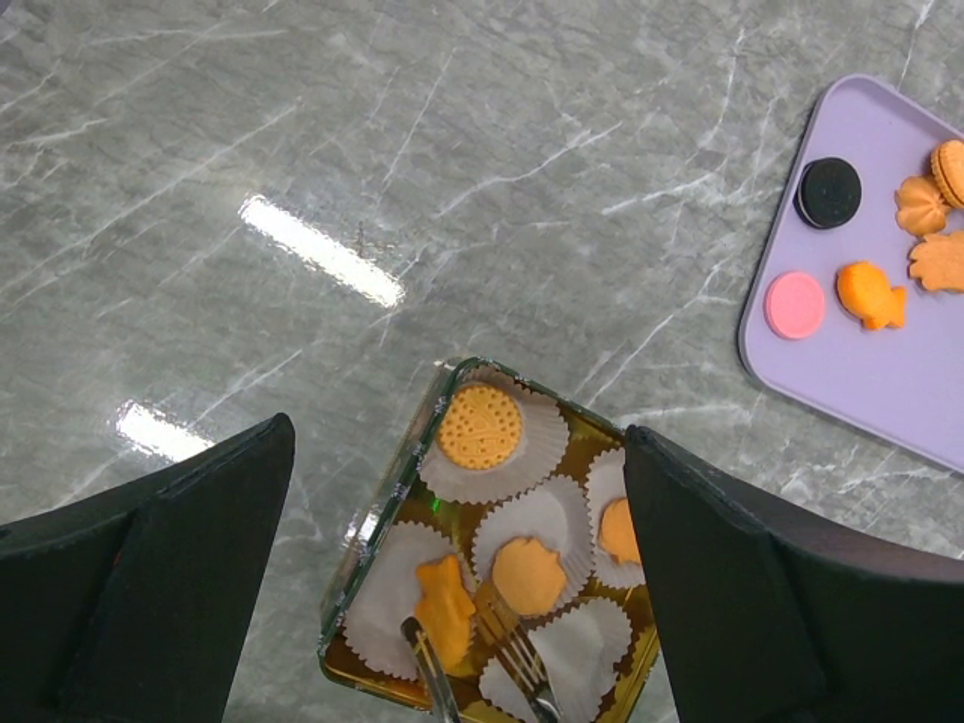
jaws left of the purple tray at (892, 383)? Yes or no?
Answer: Yes.
Is the straight-line distance from the robot's fingertips to the pink disc more than 770 millimetres? Yes or no?
Answer: No.
In the camera image, which side of the orange fish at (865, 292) is the gripper on: left or right?
Answer: Left.
